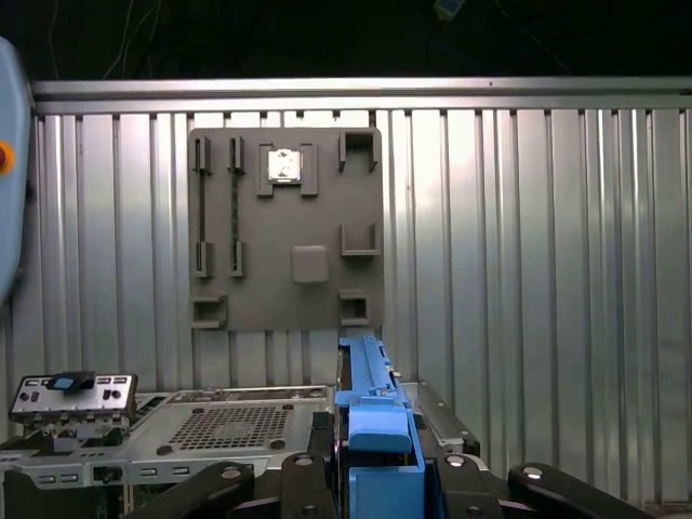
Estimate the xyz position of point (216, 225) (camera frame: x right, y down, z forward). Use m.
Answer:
(-0.137, -0.042, 0.453)

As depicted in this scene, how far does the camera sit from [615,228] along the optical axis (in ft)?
1.577

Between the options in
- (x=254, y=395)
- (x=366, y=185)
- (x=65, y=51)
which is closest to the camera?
(x=254, y=395)

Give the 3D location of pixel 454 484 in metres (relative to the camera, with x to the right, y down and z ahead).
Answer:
(0.025, 0.051, 0.098)

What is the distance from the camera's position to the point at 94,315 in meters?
0.458

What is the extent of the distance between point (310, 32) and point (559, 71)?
0.780m

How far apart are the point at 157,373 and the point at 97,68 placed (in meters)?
1.227

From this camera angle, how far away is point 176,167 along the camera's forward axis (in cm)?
46.1

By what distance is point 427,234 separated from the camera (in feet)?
1.548

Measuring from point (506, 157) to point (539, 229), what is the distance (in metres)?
0.089

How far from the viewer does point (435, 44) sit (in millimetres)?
1303

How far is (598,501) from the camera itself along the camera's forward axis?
0.309 feet

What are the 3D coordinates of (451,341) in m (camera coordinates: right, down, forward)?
(0.116, 0.084, 0.472)

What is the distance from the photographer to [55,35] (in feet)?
4.222

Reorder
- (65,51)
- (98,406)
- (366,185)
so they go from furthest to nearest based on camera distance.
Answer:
(65,51) > (366,185) > (98,406)

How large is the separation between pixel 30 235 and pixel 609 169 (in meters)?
0.642

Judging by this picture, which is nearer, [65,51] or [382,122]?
[382,122]

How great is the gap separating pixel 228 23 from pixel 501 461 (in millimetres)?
1362

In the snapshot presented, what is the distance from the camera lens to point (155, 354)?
18.12 inches

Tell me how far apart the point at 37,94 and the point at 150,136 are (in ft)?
0.418

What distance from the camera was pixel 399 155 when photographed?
47.1cm

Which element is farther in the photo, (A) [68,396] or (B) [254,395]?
(B) [254,395]

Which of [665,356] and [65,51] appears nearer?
[665,356]
